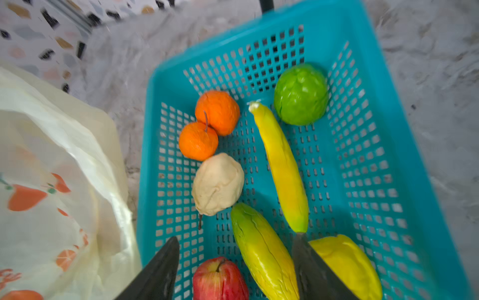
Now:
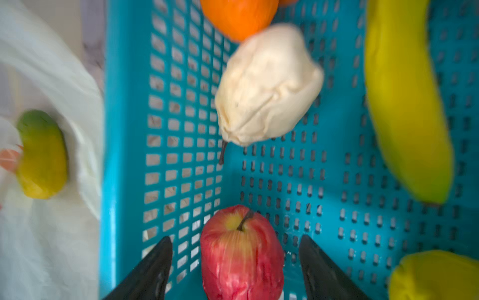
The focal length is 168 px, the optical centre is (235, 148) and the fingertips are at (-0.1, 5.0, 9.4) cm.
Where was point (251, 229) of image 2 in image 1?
[222, 270]
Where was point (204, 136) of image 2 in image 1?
[188, 213]
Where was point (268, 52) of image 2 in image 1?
[210, 169]
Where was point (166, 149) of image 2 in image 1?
[165, 225]
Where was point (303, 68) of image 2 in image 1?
[228, 173]
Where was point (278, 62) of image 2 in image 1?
[215, 173]
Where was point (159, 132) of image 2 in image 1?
[162, 217]
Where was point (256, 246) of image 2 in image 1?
[223, 280]
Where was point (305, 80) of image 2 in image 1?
[231, 178]
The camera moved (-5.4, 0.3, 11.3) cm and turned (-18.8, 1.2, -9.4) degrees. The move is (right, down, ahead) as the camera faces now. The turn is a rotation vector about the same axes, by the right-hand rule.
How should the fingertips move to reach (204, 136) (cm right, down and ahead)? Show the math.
Same point in image 1: (188, 213)
Lens distortion: small
Without the rotation = (188, 213) rotated by (18.8, -1.2, 9.4) degrees = (182, 147)
Disparity in x = 182 - 204 = -22 px
Pixels from centre = 182 - 235 = -53 px
Depth = (focal length · move right - pixels from centre · move ahead) / disparity = (168 · (-5.4) - (-53) · 11.3) / (-22) = (-907.2 - (-598.9)) / (-22) = -308.3 / (-22) = 14.0 cm
Right of the camera = (x - centre x) · depth / focal length = (204 - 235) · 14.0 / 168 = -2.6 cm
Down from the camera = (y - centre y) · depth / focal length = (136 - 148) · 14.0 / 168 = -1.0 cm
Offset = (right, down, depth) - fingertips = (-2.6, -1.0, 14.0) - (-0.1, 5.0, 9.4) = (-2.5, -6.0, 4.6) cm
Would closing now pinch that exact spot? no
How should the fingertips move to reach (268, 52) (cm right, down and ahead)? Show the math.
Same point in image 1: (210, 169)
Lens distortion: small
Without the rotation = (210, 169) rotated by (18.8, -1.2, 9.4) degrees = (207, 109)
Disparity in x = 207 - 268 = -61 px
Pixels from centre = 207 - 235 = -28 px
Depth = (focal length · move right - pixels from centre · move ahead) / disparity = (168 · (-5.4) - (-28) · 11.3) / (-61) = (-907.2 - (-316.4)) / (-61) = -590.8 / (-61) = 9.7 cm
Right of the camera ≈ 1.9 cm
Down from the camera ≈ -5.2 cm
Offset = (right, down, depth) - fingertips = (1.9, -5.2, 9.7) - (-0.1, 5.0, 9.4) = (2.0, -10.2, 0.3) cm
Would closing now pinch that exact spot? no
